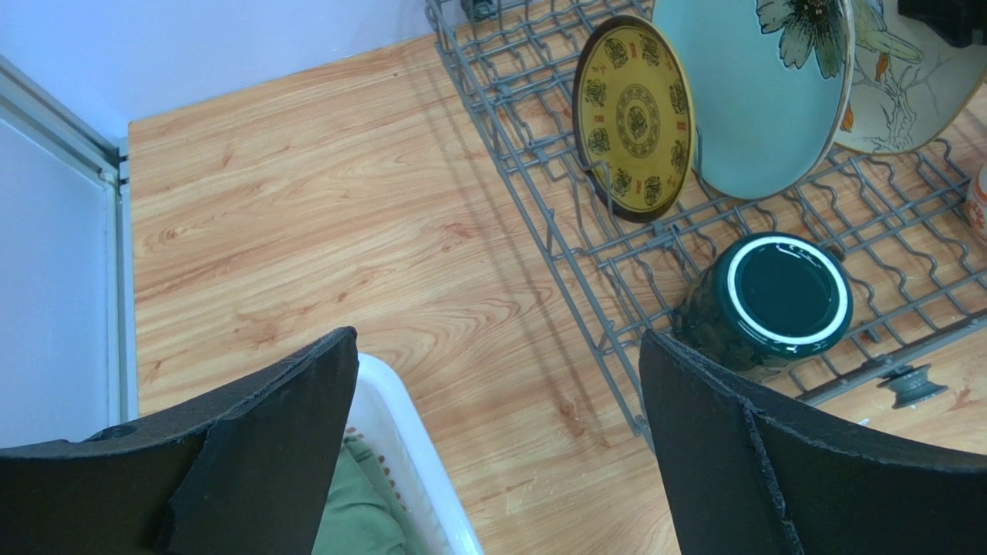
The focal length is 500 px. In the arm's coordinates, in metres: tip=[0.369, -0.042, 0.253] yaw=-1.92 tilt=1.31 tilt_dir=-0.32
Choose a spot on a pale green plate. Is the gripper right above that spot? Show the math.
Pale green plate: at (758, 92)
Going straight down, the gripper lands at: (529, 447)
Error right in the picture ≈ 0.168 m
Error up in the picture ≈ 0.228 m
Picture right, in the arm's axes = (cos(yaw), sin(yaw)) = (cos(-1.92), sin(-1.92)) = (-0.342, -0.940)
Picture up, in the arm's axes = (-sin(yaw), cos(yaw)) = (0.940, -0.342)
Move = error right · picture right + error up · picture up = 0.168 · (-0.342, -0.940) + 0.228 · (0.940, -0.342) = (0.157, -0.236) m
Goal = tip + move = (0.369, -0.042) + (0.157, -0.236) = (0.526, -0.278) m
Distance to move = √(0.157² + (-0.236)²) = 0.283 m
Lined up (within 0.02 m)? 0.283 ≥ 0.02, so no
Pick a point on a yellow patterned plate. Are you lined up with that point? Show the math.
Yellow patterned plate: at (637, 116)
Going straight down, the gripper lands at: (529, 447)
Error right in the picture ≈ 0.088 m
Error up in the picture ≈ 0.234 m
Picture right, in the arm's axes = (cos(yaw), sin(yaw)) = (cos(-1.92), sin(-1.92)) = (-0.342, -0.940)
Picture up, in the arm's axes = (-sin(yaw), cos(yaw)) = (0.940, -0.342)
Move = error right · picture right + error up · picture up = 0.088 · (-0.342, -0.940) + 0.234 · (0.940, -0.342) = (0.190, -0.163) m
Goal = tip + move = (0.369, -0.042) + (0.190, -0.163) = (0.559, -0.205) m
Distance to move = √(0.190² + (-0.163)²) = 0.250 m
Lined up (within 0.02 m)? 0.250 ≥ 0.02, so no
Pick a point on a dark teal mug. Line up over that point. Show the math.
Dark teal mug: at (778, 300)
Going straight down, the gripper lands at: (529, 447)
Error right in the picture ≈ 0.156 m
Error up in the picture ≈ 0.075 m
Picture right, in the arm's axes = (cos(yaw), sin(yaw)) = (cos(-1.92), sin(-1.92)) = (-0.342, -0.940)
Picture up, in the arm's axes = (-sin(yaw), cos(yaw)) = (0.940, -0.342)
Move = error right · picture right + error up · picture up = 0.156 · (-0.342, -0.940) + 0.075 · (0.940, -0.342) = (0.017, -0.172) m
Goal = tip + move = (0.369, -0.042) + (0.017, -0.172) = (0.386, -0.214) m
Distance to move = √(0.017² + (-0.172)²) = 0.173 m
Already lined up (within 0.02 m)? 0.173 ≥ 0.02, so no
